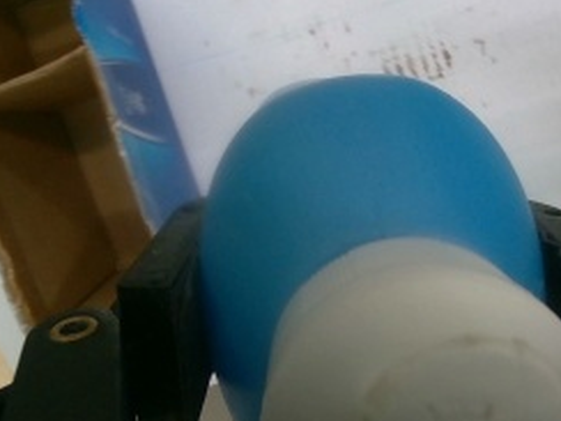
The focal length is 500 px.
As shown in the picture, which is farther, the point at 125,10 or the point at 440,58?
the point at 440,58

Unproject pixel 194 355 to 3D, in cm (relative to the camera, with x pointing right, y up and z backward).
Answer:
(-1.4, -2.3, -8.2)

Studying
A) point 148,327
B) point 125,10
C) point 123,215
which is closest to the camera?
point 148,327

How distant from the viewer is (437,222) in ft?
0.23

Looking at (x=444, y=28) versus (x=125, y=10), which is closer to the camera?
(x=125, y=10)

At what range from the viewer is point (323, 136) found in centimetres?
7.9

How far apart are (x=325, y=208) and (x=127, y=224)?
0.43 metres

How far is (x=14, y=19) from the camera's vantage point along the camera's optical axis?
441mm

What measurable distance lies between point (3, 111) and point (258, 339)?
0.36 meters

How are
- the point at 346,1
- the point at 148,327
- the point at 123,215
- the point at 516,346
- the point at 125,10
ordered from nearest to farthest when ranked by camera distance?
the point at 516,346 → the point at 148,327 → the point at 125,10 → the point at 346,1 → the point at 123,215

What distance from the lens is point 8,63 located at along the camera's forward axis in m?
0.41

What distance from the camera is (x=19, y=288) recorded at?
1.061 feet

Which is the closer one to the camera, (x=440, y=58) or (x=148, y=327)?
(x=148, y=327)

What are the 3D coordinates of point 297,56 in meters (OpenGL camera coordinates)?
(0.016, 0.140, -0.450)

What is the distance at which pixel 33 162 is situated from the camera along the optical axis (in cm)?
39.1

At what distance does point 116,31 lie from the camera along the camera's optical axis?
1.179 ft

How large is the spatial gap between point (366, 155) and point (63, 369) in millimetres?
50

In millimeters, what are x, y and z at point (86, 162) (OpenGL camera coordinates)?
(-177, 44, -470)

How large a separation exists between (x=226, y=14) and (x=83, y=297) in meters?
0.27

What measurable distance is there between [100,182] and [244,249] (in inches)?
16.80

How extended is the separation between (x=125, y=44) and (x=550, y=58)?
14.81 inches

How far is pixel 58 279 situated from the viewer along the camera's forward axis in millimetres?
372

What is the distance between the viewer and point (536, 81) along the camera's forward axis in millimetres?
451
